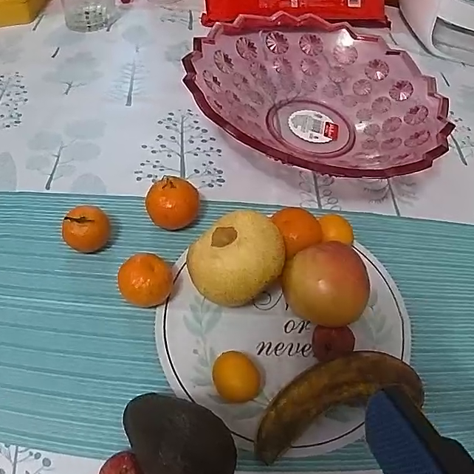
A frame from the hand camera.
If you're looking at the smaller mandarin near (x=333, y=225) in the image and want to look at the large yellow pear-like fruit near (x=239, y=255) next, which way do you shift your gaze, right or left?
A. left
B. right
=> A.
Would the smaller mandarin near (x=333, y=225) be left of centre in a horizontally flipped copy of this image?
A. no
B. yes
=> B.
